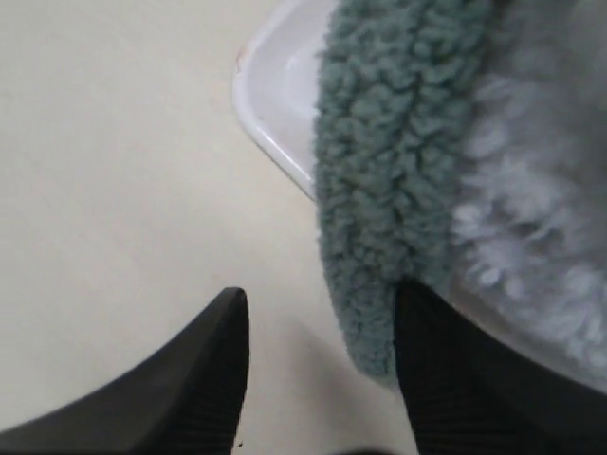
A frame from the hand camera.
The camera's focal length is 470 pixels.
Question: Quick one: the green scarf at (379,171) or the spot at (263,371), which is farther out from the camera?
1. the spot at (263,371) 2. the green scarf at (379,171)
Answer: 1

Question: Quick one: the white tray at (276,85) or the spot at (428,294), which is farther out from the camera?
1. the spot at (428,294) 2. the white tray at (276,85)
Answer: 2

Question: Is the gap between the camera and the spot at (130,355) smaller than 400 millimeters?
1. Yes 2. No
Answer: 1

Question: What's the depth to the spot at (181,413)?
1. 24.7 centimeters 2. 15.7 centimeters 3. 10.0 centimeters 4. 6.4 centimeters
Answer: 4

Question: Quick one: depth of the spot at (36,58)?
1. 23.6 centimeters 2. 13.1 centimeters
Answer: 1

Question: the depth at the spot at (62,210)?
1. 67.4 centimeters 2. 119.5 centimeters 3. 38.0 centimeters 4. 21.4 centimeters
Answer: 4

